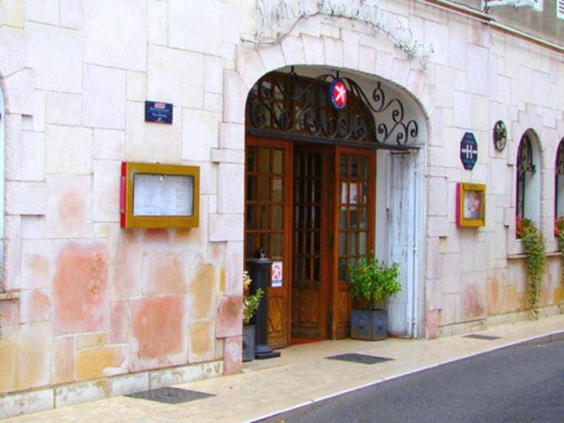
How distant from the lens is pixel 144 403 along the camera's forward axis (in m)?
8.45

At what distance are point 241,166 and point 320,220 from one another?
9.80 ft

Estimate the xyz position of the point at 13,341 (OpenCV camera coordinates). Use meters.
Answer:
(-2.21, 1.07, 7.79)

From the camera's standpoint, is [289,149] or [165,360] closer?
[165,360]

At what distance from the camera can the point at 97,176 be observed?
8551 millimetres

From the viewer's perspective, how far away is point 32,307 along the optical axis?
26.1 feet

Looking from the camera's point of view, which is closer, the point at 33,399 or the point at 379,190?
the point at 33,399

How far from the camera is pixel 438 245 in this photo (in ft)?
42.8

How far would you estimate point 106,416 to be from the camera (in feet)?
26.0

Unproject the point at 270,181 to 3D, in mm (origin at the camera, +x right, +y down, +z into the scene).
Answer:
(-147, -365, 11710)

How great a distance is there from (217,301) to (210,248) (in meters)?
0.55

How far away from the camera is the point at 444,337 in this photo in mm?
13067

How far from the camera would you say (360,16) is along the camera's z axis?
11.5 meters

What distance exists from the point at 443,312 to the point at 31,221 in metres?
6.89

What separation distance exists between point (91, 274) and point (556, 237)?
399 inches

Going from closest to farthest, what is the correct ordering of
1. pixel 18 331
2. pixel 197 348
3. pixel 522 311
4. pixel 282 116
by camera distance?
pixel 18 331
pixel 197 348
pixel 282 116
pixel 522 311

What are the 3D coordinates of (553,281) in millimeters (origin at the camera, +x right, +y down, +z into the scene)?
(4609, 1188, 16135)

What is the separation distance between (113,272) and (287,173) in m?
3.69

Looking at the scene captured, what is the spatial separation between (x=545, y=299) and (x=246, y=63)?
8121 mm

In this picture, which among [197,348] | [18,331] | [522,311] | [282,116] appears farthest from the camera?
[522,311]

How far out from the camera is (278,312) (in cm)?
1186

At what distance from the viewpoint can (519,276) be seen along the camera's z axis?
1508 centimetres

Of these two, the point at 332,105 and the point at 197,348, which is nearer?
the point at 197,348
